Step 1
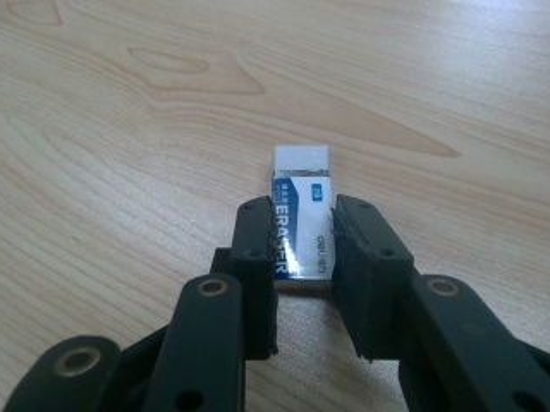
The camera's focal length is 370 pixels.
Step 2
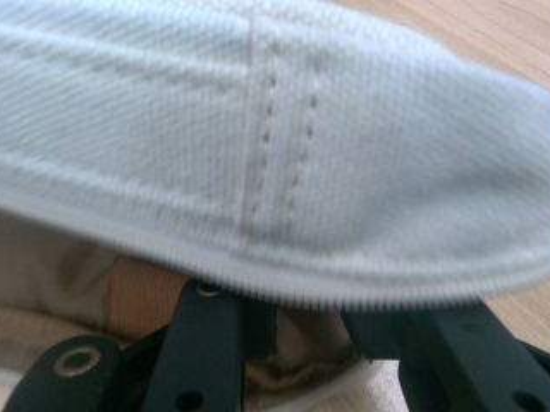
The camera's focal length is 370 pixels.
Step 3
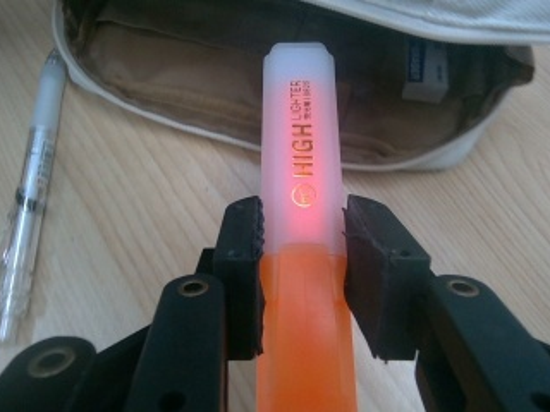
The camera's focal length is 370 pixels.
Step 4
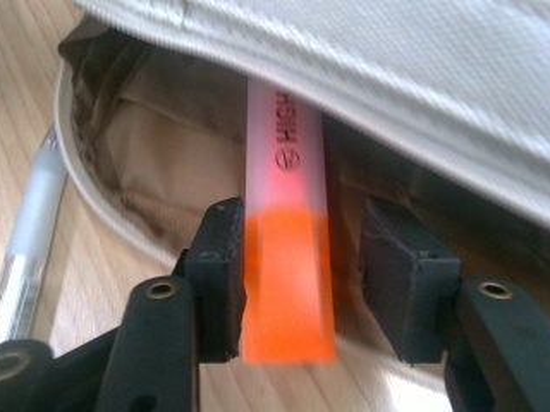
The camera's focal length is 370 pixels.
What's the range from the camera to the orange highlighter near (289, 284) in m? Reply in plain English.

That's 0.084 meters.

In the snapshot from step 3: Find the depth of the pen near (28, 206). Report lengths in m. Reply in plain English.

0.159 meters or so.

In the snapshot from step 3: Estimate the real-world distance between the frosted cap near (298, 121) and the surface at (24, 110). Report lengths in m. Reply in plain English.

0.165 meters or so.

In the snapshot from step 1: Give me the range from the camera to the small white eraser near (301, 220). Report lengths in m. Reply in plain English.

Somewhere near 0.091 meters.

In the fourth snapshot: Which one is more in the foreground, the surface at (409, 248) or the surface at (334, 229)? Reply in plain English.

The surface at (409, 248), it seems.

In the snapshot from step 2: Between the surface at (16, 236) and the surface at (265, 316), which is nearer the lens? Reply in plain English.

Going with the surface at (265, 316).

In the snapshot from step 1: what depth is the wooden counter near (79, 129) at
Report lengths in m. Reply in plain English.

Roughly 0.136 meters from the viewpoint.

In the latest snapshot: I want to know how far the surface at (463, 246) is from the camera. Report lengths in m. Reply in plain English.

It's roughly 0.118 meters from the lens.

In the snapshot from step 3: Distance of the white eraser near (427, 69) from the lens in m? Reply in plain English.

Its depth is about 0.165 meters.

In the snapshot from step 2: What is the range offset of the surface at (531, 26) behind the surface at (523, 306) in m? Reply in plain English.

It's 0.052 meters farther away.

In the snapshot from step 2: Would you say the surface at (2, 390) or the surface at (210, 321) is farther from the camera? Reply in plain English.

It's the surface at (2, 390).

